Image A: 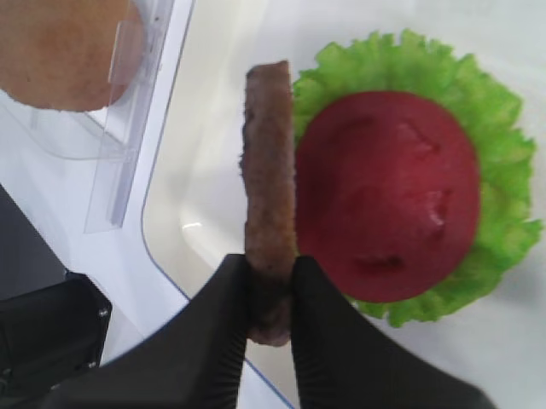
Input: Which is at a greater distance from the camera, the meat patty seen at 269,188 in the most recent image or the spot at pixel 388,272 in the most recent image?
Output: The spot at pixel 388,272 in the most recent image
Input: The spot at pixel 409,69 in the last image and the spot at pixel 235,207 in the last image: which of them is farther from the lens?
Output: The spot at pixel 235,207 in the last image
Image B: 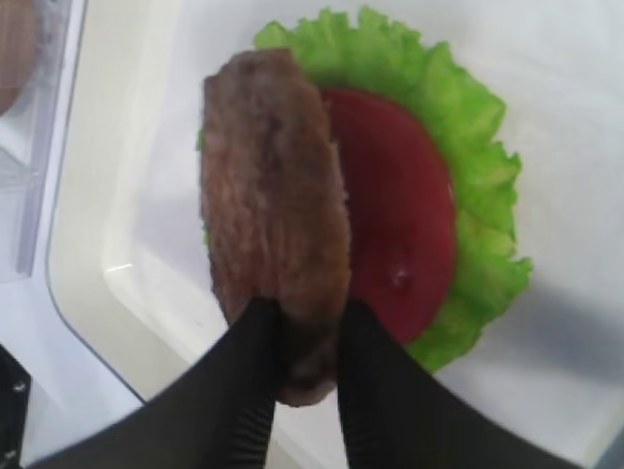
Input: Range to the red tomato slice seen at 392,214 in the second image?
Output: 0.139 meters
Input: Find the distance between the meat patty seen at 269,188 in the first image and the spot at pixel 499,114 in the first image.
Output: 0.090 meters
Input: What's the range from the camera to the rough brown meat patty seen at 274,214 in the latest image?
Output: 0.106 meters
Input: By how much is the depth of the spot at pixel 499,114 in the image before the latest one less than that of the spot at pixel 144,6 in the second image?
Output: 0.064 meters
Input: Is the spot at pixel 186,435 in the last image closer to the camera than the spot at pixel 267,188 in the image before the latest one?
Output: Yep
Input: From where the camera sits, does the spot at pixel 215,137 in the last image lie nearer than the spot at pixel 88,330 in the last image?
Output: Yep
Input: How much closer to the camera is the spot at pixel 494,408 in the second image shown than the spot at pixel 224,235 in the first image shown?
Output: 0.092 meters
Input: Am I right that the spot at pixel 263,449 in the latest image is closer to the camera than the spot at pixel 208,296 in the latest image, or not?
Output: Yep
